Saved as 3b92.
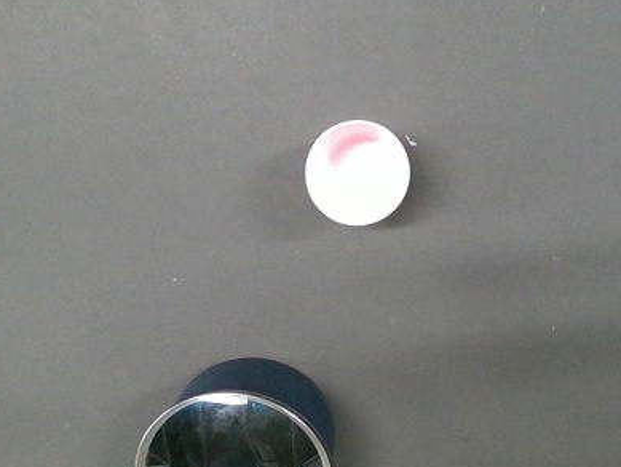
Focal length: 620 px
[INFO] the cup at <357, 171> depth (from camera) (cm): 49
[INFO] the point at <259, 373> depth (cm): 55
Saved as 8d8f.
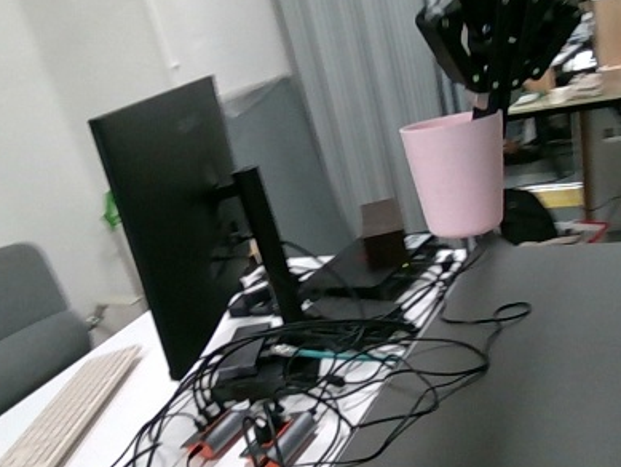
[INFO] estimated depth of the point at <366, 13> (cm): 236
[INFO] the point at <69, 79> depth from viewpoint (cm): 249
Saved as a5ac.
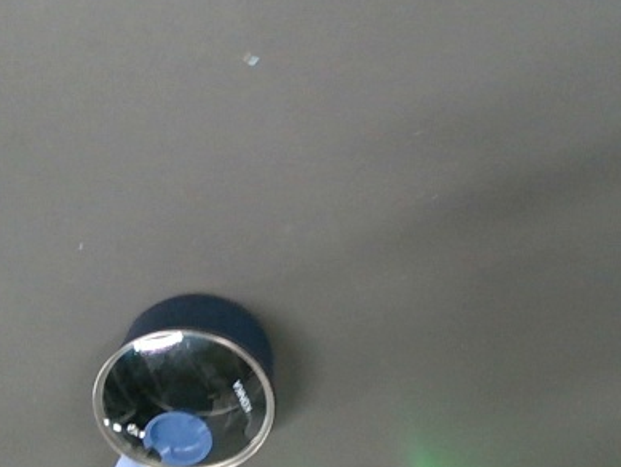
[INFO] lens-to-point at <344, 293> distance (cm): 64
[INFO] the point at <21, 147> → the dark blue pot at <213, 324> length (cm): 23
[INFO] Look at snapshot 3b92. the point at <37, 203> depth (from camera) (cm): 57
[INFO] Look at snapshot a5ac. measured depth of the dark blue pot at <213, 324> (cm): 59
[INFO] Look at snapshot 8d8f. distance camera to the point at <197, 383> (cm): 99
